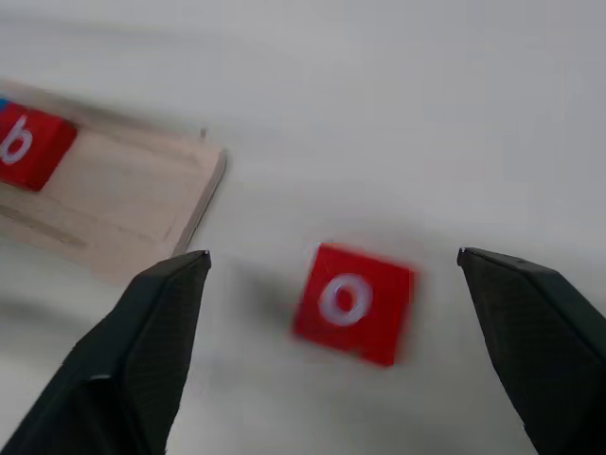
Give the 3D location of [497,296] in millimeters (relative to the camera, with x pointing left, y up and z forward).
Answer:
(-44, -16, 84)

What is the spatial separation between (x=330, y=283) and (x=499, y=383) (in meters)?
0.051

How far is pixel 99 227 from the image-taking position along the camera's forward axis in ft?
0.468

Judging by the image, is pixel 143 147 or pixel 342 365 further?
pixel 143 147

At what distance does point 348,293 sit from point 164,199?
7.9 centimetres

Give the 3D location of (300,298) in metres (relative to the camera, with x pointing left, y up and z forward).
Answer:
(0.000, -0.022, 0.116)

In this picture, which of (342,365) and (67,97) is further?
(67,97)

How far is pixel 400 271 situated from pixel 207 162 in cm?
8.3

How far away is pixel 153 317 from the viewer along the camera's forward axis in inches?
2.59

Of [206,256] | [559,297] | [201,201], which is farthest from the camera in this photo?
[201,201]

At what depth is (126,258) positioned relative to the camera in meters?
0.136

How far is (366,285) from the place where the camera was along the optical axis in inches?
4.41

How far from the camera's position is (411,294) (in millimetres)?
113

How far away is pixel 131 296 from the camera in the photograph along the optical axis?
0.070 m

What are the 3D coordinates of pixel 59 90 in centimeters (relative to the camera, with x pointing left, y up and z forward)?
(11.2, 6.3, 17.2)

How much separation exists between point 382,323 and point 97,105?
152mm

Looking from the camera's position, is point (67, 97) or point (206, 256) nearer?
point (206, 256)

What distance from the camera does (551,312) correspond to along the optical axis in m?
0.066

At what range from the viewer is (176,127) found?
157mm

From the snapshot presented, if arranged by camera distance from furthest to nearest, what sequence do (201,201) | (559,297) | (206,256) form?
(201,201) > (206,256) > (559,297)

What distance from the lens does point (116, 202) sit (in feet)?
0.477

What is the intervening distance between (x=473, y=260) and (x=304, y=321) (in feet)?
0.163

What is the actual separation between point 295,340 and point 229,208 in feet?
0.186
